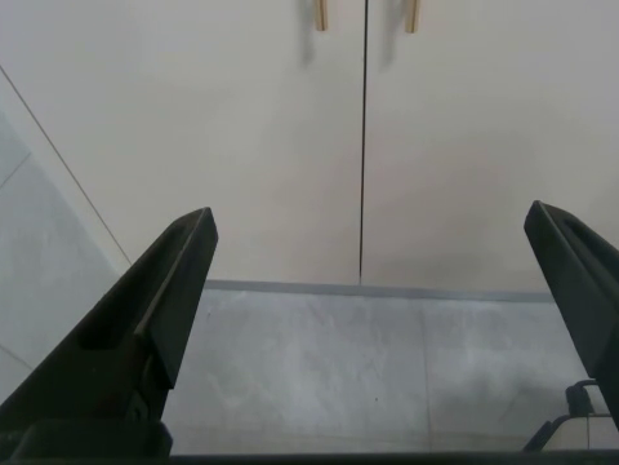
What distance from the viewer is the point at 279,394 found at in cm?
69.8

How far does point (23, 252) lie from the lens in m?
0.550

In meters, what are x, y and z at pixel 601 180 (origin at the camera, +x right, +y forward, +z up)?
(0.363, 0.494, 0.065)

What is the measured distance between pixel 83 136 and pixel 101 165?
1.76 inches

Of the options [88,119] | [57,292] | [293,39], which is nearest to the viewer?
[293,39]

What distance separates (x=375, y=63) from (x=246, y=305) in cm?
53.4

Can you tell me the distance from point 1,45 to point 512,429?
2.668 ft

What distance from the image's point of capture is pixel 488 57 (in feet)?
1.293

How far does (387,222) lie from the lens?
0.585 meters

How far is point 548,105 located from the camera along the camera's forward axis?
42.5cm

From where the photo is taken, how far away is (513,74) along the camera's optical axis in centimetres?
40.4

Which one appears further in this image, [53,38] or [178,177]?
[178,177]

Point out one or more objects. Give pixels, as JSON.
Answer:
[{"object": "door handles", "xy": [321, 13]}]

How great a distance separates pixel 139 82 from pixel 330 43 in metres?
0.206

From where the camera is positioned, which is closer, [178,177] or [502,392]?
[178,177]

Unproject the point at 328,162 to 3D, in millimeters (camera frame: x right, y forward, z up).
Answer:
(24, 513, 86)

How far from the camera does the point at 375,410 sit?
0.670 meters

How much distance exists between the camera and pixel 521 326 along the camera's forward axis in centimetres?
74.3
